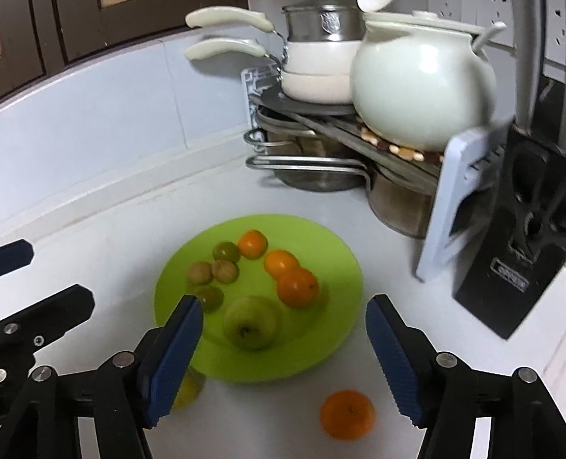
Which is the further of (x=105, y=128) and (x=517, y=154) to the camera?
(x=105, y=128)

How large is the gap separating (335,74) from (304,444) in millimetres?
404

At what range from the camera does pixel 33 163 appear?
0.38 meters

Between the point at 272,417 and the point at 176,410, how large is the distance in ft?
0.29

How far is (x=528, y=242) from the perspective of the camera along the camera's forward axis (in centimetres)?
19.2

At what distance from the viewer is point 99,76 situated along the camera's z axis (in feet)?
1.23

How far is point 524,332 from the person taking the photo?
236mm

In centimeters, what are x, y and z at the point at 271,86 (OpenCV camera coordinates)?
(-2.0, -24.4, 47.7)

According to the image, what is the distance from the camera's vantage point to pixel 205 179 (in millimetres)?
526

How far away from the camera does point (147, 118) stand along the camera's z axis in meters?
0.46

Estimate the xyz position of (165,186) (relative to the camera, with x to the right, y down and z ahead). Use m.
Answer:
(-0.215, -0.077, 0.522)

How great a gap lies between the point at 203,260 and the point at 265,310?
0.371ft

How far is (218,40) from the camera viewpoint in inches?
15.24

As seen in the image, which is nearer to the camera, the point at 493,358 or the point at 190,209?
the point at 493,358

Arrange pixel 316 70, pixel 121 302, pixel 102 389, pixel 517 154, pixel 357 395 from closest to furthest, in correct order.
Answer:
1. pixel 102 389
2. pixel 517 154
3. pixel 357 395
4. pixel 121 302
5. pixel 316 70

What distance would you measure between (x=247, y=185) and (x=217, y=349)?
0.30 meters

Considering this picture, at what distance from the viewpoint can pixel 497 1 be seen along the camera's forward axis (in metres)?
0.23

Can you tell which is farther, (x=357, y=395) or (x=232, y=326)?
(x=232, y=326)

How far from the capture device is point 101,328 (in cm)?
29.7

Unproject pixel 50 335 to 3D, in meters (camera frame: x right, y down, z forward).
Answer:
(-0.099, 0.047, 0.095)

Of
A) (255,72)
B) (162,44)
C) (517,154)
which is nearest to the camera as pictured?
(517,154)

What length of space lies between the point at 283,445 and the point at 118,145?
49.7 cm

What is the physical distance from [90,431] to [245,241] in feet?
0.91
